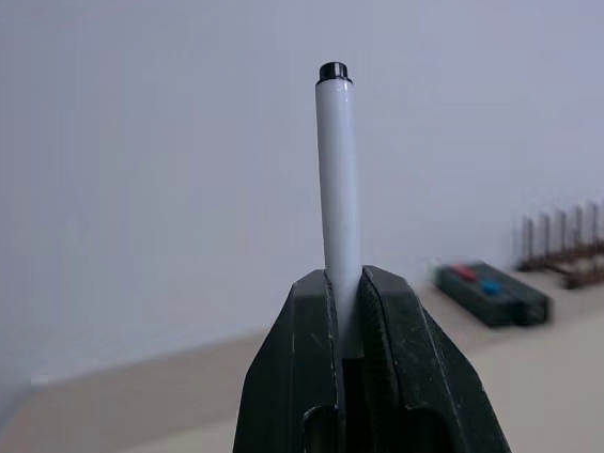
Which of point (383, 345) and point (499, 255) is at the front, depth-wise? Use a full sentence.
Looking at point (383, 345) and point (499, 255), what sits nearer the lens is point (383, 345).

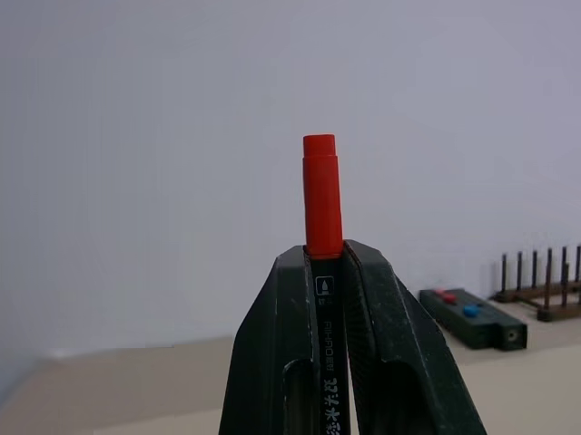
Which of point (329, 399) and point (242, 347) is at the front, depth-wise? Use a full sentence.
Looking at point (329, 399) and point (242, 347), what sits nearer the lens is point (242, 347).

